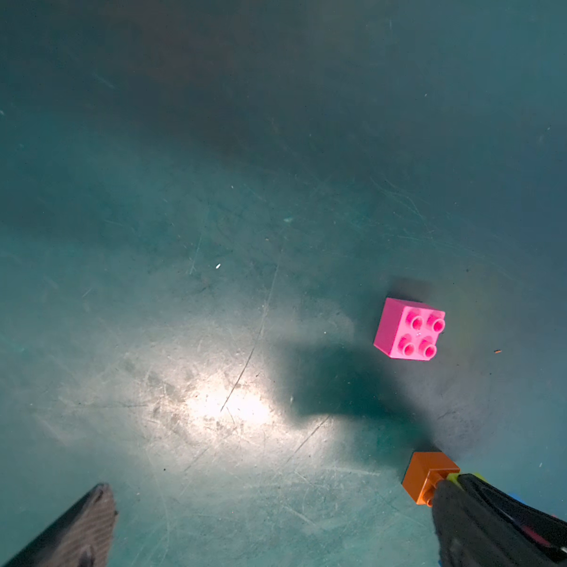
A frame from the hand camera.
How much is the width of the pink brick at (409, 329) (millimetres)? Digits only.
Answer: 36
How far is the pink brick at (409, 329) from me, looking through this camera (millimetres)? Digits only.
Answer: 195
